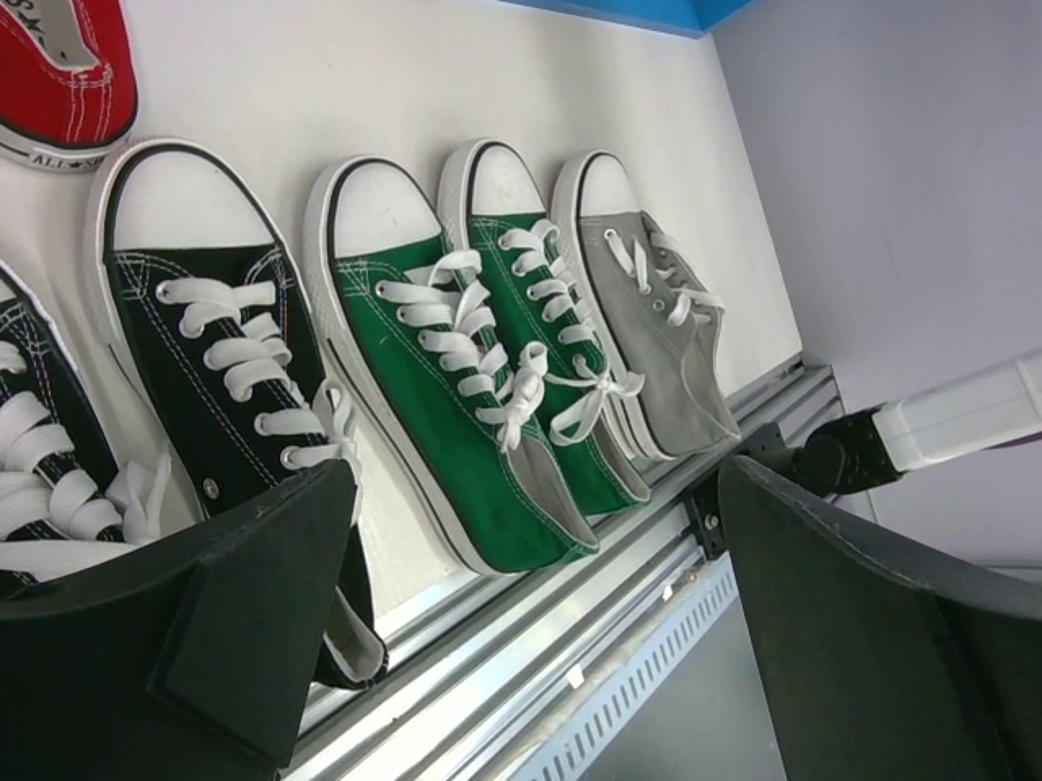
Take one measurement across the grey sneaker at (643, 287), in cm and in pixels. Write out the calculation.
Actual size ≈ 24.1 cm
Opposite edges: (608, 154), (688, 452)
Size in the image = √((688 − 608)² + (452 − 154)²) = 309 px
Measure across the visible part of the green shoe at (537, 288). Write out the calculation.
Actual size ≈ 25.0 cm
Opposite edges: (468, 143), (639, 503)
Size in the image = √((639 − 468)² + (503 − 143)²) = 399 px
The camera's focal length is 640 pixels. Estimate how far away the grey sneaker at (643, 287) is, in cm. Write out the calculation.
Depth = focal length × actual size / size in the image = 640 × 24.1 / 309 = 49.9 cm
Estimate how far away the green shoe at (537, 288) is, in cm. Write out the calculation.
Depth = focal length × actual size / size in the image = 640 × 25.0 / 399 = 40.1 cm
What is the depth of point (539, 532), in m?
0.36
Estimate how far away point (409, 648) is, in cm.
35.4
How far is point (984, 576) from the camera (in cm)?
7.8
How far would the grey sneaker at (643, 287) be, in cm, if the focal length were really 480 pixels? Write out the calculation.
Depth = focal length × actual size / size in the image = 480 × 24.1 / 309 = 37.4 cm
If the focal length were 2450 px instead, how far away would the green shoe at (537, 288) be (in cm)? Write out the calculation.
Depth = focal length × actual size / size in the image = 2450 × 25.0 / 399 = 153.5 cm
